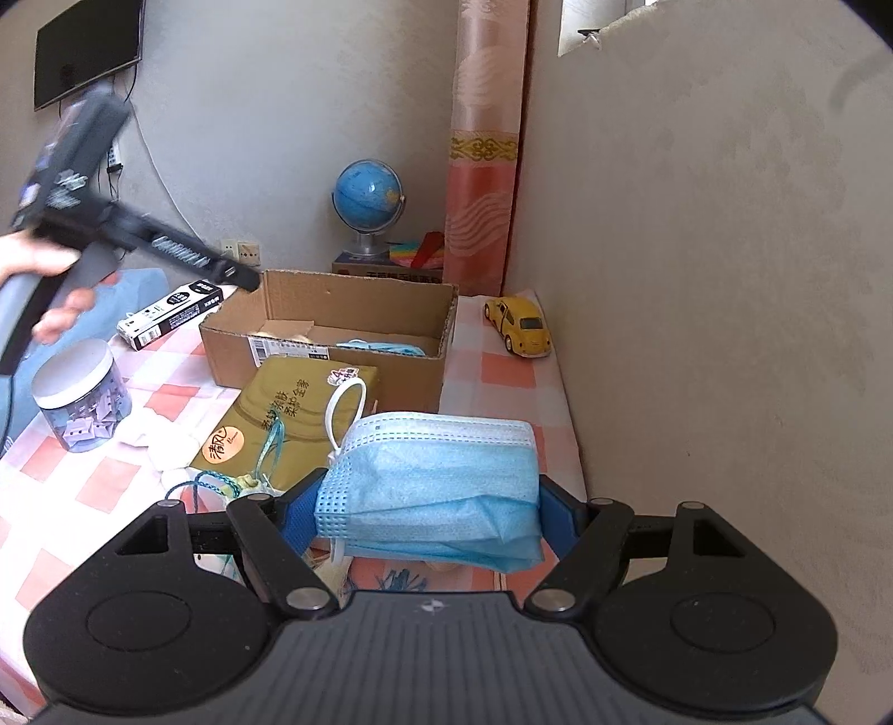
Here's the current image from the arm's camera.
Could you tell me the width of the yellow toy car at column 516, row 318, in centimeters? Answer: 5.1 centimeters
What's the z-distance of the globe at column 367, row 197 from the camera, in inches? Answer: 41.7 inches
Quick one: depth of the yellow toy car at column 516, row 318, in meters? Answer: 0.446 meters
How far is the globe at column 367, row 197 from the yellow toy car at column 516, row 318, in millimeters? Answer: 799 millimeters
